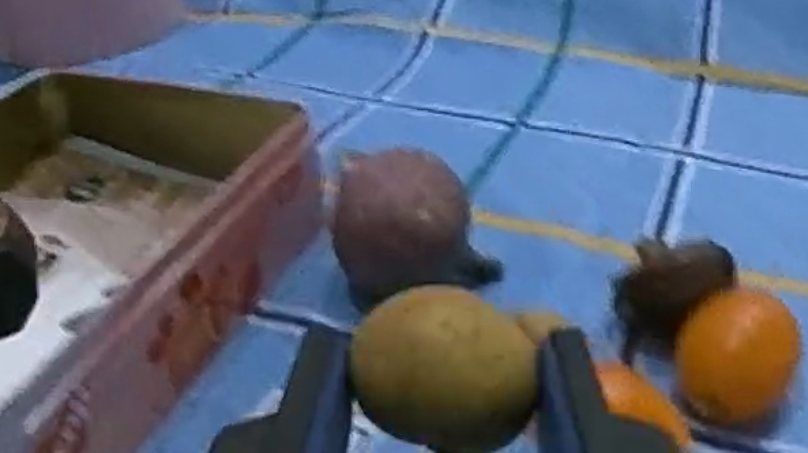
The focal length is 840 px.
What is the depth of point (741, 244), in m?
0.299
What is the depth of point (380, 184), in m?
0.264
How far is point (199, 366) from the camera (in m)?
0.250
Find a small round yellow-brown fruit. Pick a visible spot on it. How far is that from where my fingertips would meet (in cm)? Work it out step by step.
Where the fingertips would meet: pixel (441, 376), depth ≈ 12.9 cm
Small round yellow-brown fruit: pixel (442, 372), depth ≈ 10.8 cm
Forward = object depth − fingertip depth = 10.8 − 12.9 = -2.1 cm
Right of the fingertips ≈ 0.0 cm
Down from the fingertips ≈ -0.7 cm
Straight-line distance = √(forward² + right² + down²) = √((-2.1)² + 0.0² + (-0.7)²) = 2.2 cm
